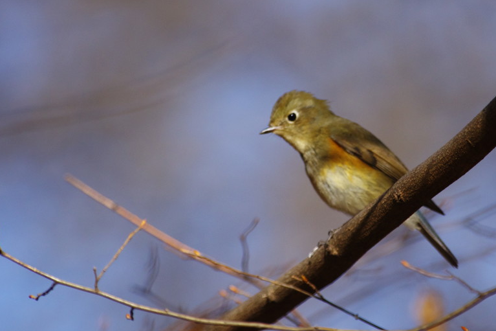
Q: So how far away from us is the small bird @ x=343, y=159 in this picture?
A: approximately 48.9 cm
